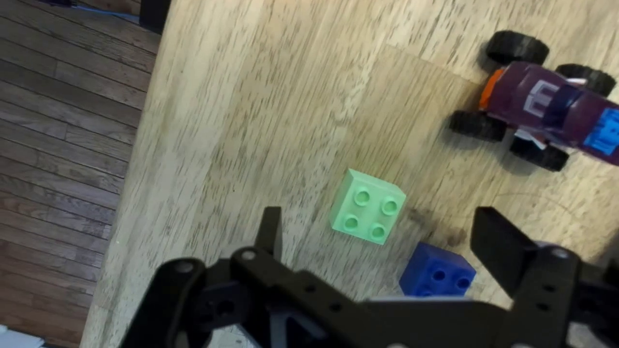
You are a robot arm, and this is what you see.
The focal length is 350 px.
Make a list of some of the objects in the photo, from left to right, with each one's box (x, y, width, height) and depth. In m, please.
- light green toy block: [329, 169, 77, 76]; 0.191 m
- blue toy block: [399, 243, 77, 54]; 0.205 m
- purple toy monster truck: [449, 31, 170, 140]; 0.157 m

